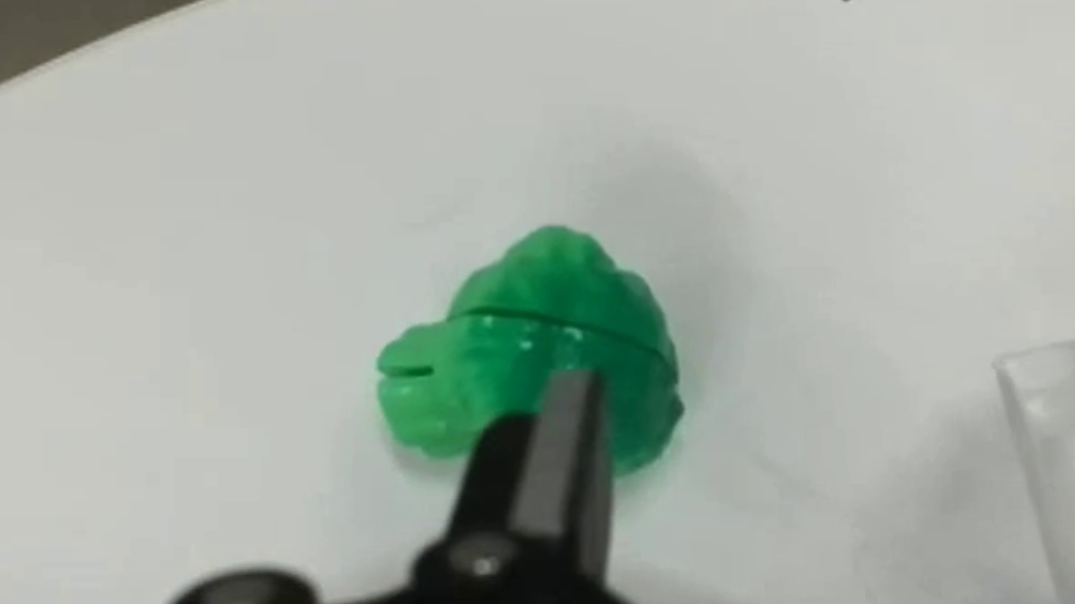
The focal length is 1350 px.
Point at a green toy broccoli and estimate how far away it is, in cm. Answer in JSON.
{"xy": [544, 329], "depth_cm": 25.4}
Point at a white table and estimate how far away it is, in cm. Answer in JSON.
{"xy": [186, 287], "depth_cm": 32.6}
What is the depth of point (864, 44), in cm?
31.4
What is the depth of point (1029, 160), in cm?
30.3
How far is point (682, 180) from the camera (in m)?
0.314
